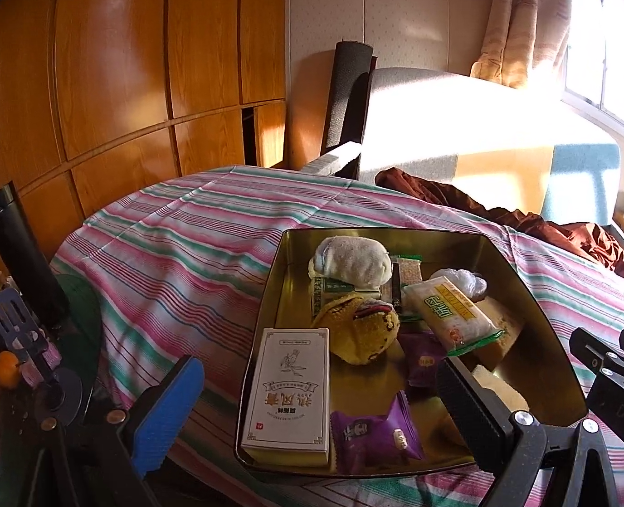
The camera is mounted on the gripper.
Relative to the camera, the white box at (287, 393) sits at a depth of 6.4 inches.
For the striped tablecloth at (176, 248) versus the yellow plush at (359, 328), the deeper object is the striped tablecloth.
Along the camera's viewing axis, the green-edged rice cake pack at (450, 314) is 8.5 inches out.
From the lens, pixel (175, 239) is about 16.9 inches away.
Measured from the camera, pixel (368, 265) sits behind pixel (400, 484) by 4.6 inches.
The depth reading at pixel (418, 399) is 8.0 inches.
